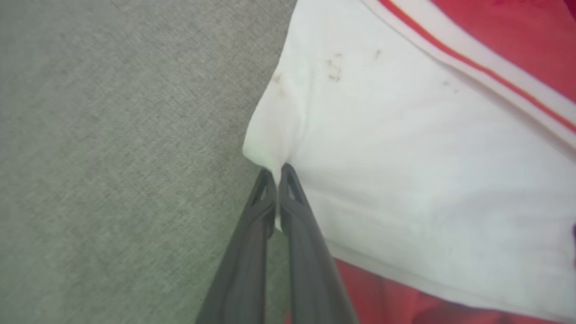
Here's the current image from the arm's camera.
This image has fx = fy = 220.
From the lens, the point at (461, 215) is about 97 mm away.
The point at (96, 38) appears at a camera distance of 112 mm.
Looking through the camera, the red-and-white shirt seen at (404, 157) is about 102 mm away.
The segment joining the point at (96, 38) and the red-and-white shirt seen at (404, 157) has a length of 169 mm.
